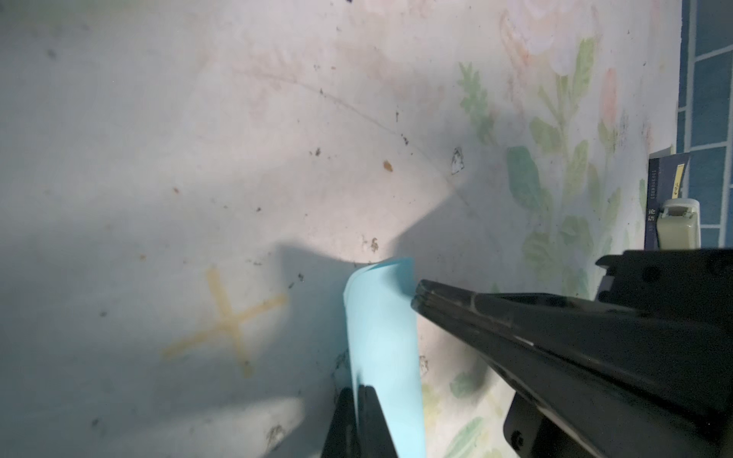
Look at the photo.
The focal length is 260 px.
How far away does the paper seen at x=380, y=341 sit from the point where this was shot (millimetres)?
102 millimetres, roughly.
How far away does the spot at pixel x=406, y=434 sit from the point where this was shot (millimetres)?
113 millimetres, roughly.
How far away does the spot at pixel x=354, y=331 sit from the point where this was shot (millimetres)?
95 millimetres, roughly.
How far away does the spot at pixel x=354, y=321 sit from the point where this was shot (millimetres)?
95 millimetres, roughly.
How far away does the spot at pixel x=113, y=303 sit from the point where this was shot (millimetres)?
60 millimetres, roughly.
